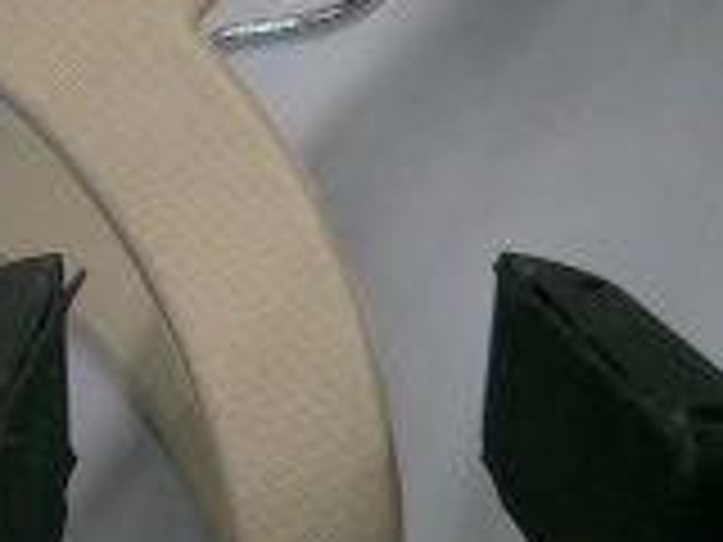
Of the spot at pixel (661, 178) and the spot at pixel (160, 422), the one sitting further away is the spot at pixel (661, 178).
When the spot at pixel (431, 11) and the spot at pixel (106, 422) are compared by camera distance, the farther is the spot at pixel (431, 11).
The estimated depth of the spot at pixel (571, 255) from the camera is 152 mm.
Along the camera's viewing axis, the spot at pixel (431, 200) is 150 mm out.
